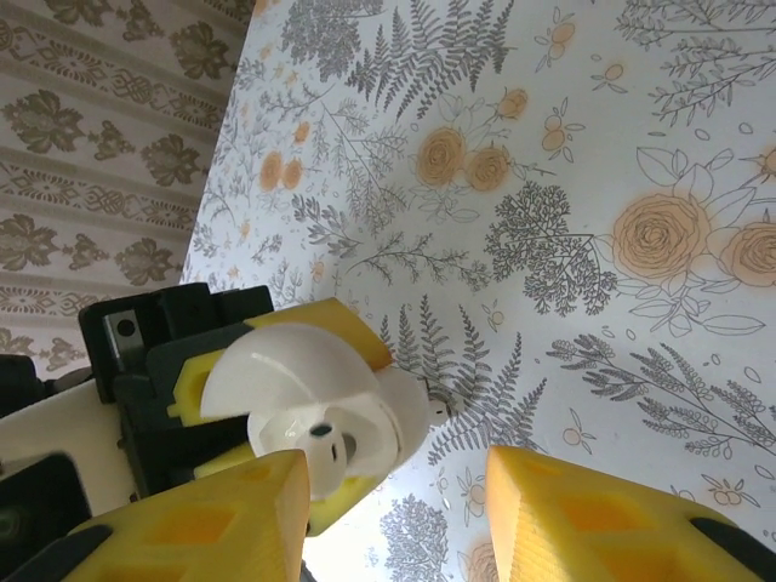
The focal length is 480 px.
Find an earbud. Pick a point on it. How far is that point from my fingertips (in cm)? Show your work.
Where the fingertips would meet: at (397, 471), depth ≈ 9.3 cm
Earbud: at (324, 448), depth ≈ 10.5 cm
Forward = object depth - fingertip depth = 10.5 - 9.3 = 1.2 cm
Right of the fingertips ≈ -1.6 cm
Down from the fingertips ≈ -0.1 cm
Total distance = sqrt(forward^2 + right^2 + down^2) = sqrt(1.2^2 + (-1.6)^2 + (-0.1)^2) = 2.0 cm
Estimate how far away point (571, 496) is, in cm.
7.1
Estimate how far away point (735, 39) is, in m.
0.203
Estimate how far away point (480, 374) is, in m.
0.274
